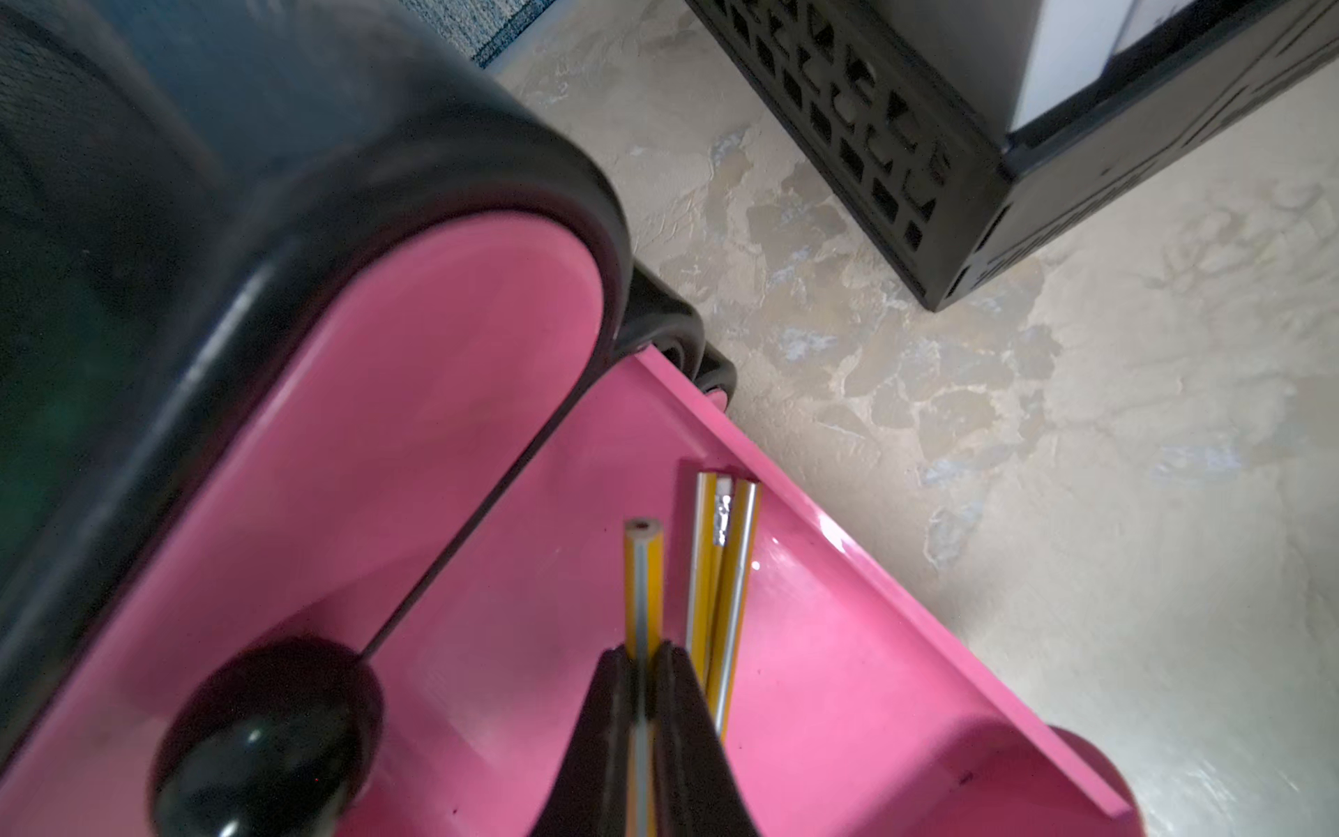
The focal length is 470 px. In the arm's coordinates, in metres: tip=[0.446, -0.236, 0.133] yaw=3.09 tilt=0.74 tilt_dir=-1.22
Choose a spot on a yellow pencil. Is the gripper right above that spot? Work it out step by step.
Yellow pencil: at (641, 580)
Spot straight below the gripper: (651, 673)
Gap right in the picture ~ 0.005 m, after correcting for the viewing angle (in raw pixels, the point is left of the landing spot)
Gap up in the picture ~ 0.019 m
Picture right, in the arm's axes = (cos(yaw), sin(yaw)) = (cos(3.09), sin(3.09)) = (-0.999, 0.052)
Picture up, in the arm's axes = (-sin(yaw), cos(yaw)) = (-0.052, -0.999)
Move = gap right * picture right + gap up * picture up = 0.005 * (-0.999, 0.052) + 0.019 * (-0.052, -0.999) = (-0.006, -0.019) m
New position = tip + move = (0.446, -0.236) + (-0.006, -0.019) = (0.440, -0.255) m
Length of the move = sqrt((-0.006)**2 + (-0.019)**2) = 0.01992 m
Lined up (within 0.02 m)? 0.01992 < 0.02, so yes
